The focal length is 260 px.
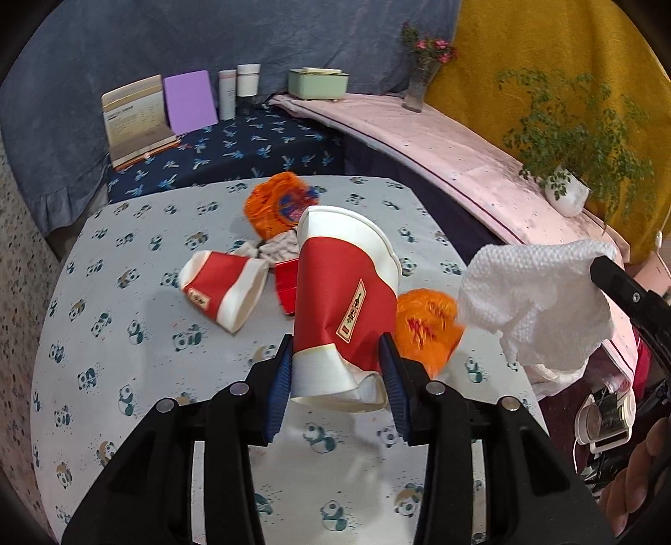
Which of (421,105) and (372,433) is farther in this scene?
(421,105)

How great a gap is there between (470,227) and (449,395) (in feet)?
2.06

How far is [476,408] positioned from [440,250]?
35.0 centimetres

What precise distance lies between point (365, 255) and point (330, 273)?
2.4 centimetres

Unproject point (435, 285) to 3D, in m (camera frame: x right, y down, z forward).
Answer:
(0.136, 0.018, 0.336)

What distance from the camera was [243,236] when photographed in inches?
13.59

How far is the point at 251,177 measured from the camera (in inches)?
24.63

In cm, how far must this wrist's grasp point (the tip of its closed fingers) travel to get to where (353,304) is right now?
3.1

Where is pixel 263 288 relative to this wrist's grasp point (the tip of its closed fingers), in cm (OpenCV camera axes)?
(-8.4, -1.6, 16.3)

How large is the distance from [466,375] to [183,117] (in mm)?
968

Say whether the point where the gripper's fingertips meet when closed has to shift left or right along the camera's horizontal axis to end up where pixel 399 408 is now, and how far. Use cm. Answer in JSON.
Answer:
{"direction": "right", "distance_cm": 2.2}

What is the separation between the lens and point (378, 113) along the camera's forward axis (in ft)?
2.57

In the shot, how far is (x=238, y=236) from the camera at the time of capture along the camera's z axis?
0.34 meters

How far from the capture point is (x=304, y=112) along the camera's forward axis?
0.73 metres

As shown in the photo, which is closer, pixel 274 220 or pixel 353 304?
pixel 353 304

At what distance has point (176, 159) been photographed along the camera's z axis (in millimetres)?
527

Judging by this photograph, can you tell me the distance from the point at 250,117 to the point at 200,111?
193 millimetres

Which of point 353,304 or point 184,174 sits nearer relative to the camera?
point 353,304

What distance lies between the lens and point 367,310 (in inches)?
4.55

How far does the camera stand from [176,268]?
29.2 centimetres

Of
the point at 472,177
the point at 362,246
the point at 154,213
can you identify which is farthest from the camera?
the point at 472,177

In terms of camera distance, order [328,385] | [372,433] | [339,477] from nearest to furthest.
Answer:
[328,385] < [339,477] < [372,433]

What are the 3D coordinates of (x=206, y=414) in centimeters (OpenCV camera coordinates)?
(-4.4, 4.8, 6.9)

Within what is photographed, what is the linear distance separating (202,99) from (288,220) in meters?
0.71

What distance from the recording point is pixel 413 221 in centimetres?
42.7

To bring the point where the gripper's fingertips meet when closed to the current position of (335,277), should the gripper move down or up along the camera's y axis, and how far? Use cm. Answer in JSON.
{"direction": "up", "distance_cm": 3.3}

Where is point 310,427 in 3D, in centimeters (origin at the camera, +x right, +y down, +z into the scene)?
(-2.3, 14.1, 20.4)
